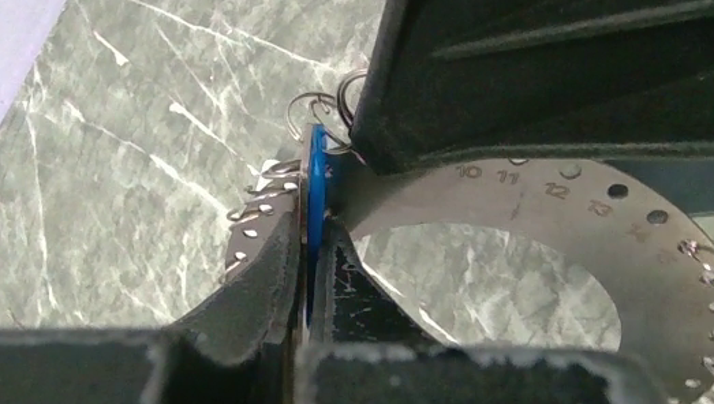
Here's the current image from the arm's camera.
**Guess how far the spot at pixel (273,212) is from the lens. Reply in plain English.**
Looks like 147 mm.

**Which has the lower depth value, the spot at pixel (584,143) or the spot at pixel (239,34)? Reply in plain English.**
It looks like the spot at pixel (584,143) is nearer.

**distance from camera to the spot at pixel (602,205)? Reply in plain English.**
About 152 mm.

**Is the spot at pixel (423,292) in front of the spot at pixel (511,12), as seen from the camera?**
no

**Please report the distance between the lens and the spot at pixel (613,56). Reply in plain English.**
Roughly 90 mm.

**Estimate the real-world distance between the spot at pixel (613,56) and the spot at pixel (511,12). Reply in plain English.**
They're about 17 mm apart.

